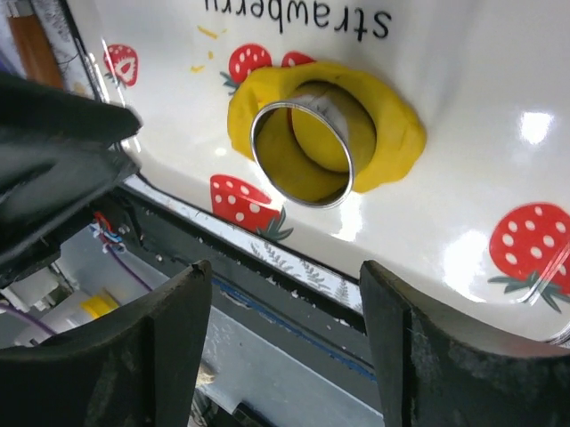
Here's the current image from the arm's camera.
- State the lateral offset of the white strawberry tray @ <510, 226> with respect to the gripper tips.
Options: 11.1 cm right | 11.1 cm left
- 11.1 cm right
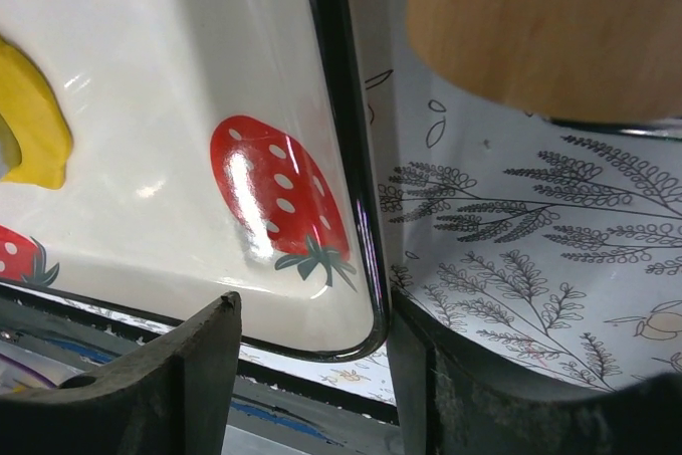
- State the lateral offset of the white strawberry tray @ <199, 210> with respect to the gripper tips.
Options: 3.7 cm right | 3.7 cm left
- 3.7 cm left
